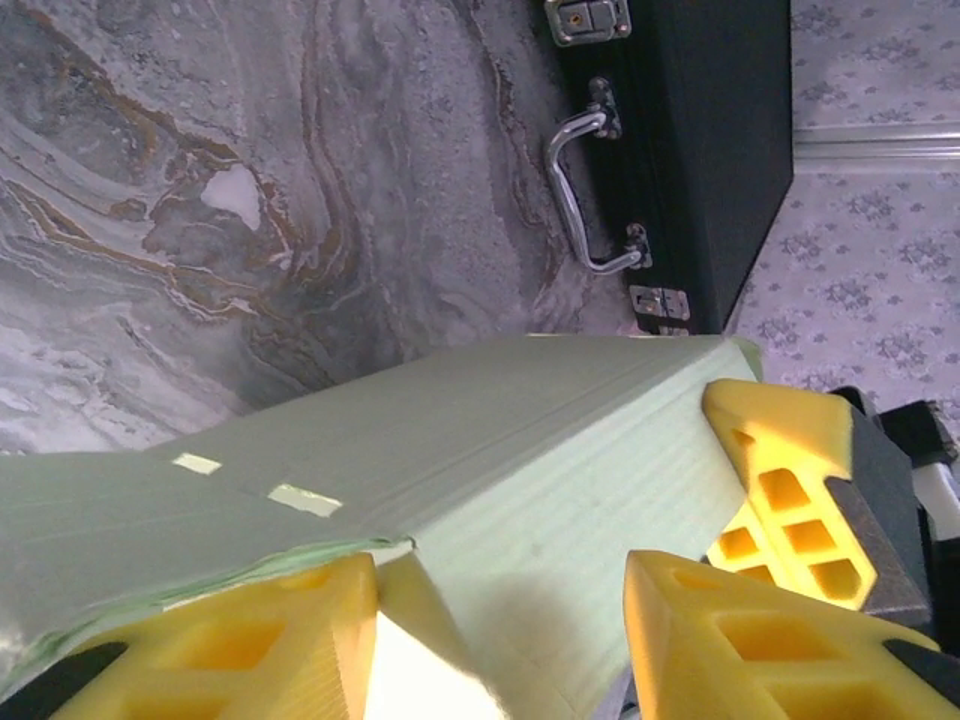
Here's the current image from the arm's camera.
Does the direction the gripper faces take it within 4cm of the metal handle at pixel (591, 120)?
no
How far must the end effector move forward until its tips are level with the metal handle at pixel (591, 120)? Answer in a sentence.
Looking down the gripper's axis, the fingertips are behind the metal handle at pixel (591, 120) by 26.3cm.
